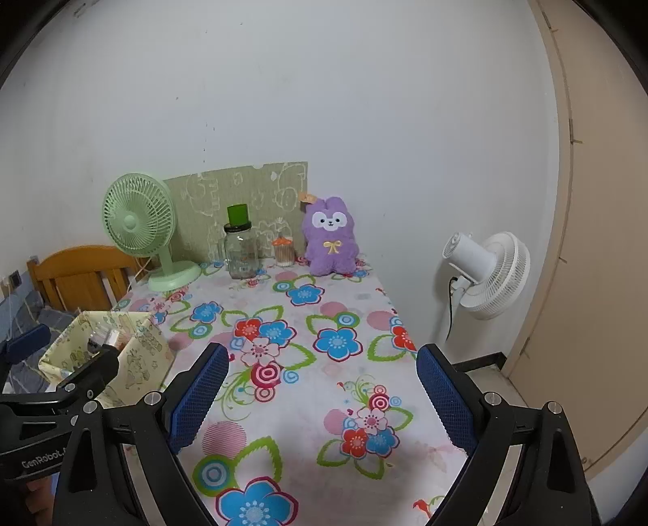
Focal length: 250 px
<question>How far back from the lens is the purple plush rabbit near 330,236 (centimeters)? Return JSON.</question>
<answer>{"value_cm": 61.8}</answer>
<question>how wide would u say the purple plush rabbit near 330,236 is
Measure in centimeters. Return JSON.</question>
<answer>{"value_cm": 12.8}</answer>
